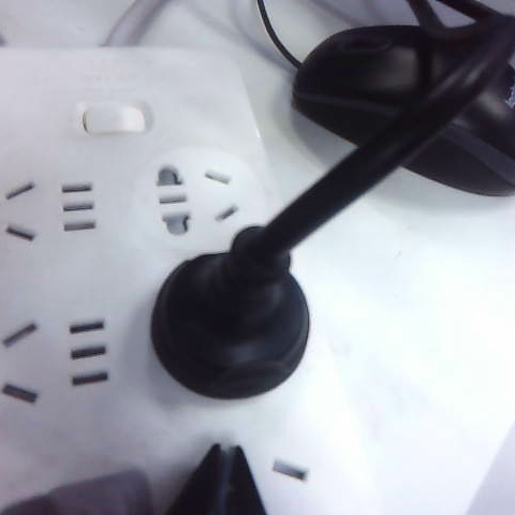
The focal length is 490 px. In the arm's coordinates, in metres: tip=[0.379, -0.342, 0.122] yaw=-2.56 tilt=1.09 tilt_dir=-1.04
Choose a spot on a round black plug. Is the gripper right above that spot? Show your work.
Round black plug: pixel (230, 323)
Going straight down, the gripper lands at: (225, 459)
Error right in the picture: about -0.002 m
Error up in the picture: about 0.021 m
Picture right, in the arm's axes = (cos(yaw), sin(yaw)) = (cos(-2.56), sin(-2.56)) = (-0.836, -0.549)
Picture up, in the arm's axes = (-sin(yaw), cos(yaw)) = (0.549, -0.836)
Move = error right * picture right + error up * picture up = -0.002 * (-0.836, -0.549) + 0.021 * (0.549, -0.836) = (0.013, -0.016) m
Goal = tip + move = (0.379, -0.342) + (0.013, -0.016) = (0.392, -0.358) m
Length of the move = sqrt(0.013^2 + (-0.016)^2) = 0.021 m
Lined up (within 0.02 m)? 0.021 >= 0.02, so no
